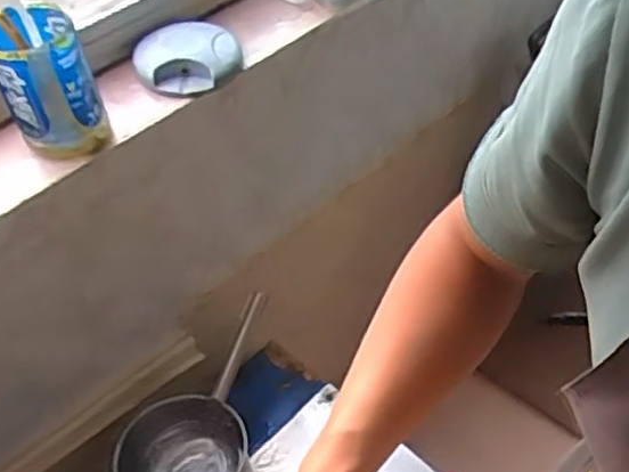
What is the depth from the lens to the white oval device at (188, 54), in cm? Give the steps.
Opposite edges: (132, 59), (243, 59)
Physical span across the view ≈ 12.9 cm
Span in pixels = 243 - 132 = 111 px
Focal length ≈ 720 px
Depth = focal length * physical span / span in pixels = 720 * 12.9 / 111 = 83.7 cm
